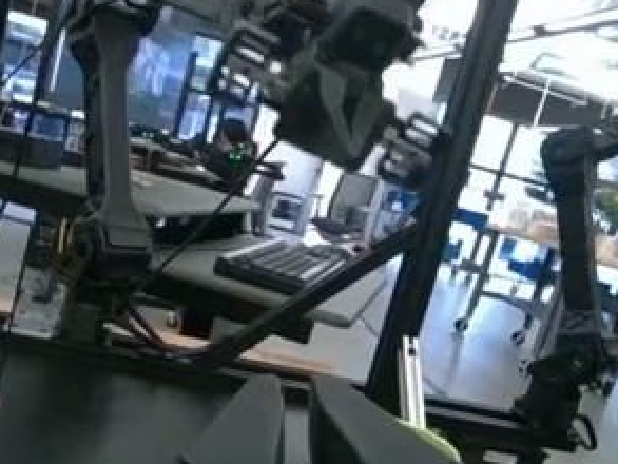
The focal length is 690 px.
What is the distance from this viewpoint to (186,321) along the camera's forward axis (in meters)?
1.030

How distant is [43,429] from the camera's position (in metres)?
0.537

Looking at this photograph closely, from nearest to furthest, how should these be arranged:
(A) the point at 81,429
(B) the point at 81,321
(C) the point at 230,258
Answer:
(A) the point at 81,429
(B) the point at 81,321
(C) the point at 230,258

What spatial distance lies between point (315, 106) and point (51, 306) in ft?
1.480

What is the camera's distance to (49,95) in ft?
3.856

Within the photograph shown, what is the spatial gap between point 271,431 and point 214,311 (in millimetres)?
950

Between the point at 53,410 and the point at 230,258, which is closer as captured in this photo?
the point at 53,410

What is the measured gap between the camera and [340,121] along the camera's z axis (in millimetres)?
482

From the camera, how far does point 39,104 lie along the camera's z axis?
116.3 cm

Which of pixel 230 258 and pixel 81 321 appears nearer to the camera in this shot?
pixel 81 321

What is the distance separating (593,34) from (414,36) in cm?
490.6

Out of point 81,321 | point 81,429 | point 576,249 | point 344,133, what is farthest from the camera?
point 576,249

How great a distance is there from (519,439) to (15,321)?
2.050ft

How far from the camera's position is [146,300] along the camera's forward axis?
1.038 m

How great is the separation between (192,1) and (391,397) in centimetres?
48.3

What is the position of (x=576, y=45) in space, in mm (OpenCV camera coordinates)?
(1791, -1250, 4955)

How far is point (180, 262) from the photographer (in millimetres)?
1076

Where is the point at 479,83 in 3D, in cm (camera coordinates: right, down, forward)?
(17.9, -15.7, 77.0)

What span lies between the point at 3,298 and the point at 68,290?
0.165 m

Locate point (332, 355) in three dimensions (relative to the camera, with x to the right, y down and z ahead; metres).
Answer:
(0.033, 0.192, 1.058)

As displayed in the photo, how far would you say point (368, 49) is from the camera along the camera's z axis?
515 millimetres

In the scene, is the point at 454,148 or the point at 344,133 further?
the point at 454,148

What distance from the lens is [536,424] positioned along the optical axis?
0.886m
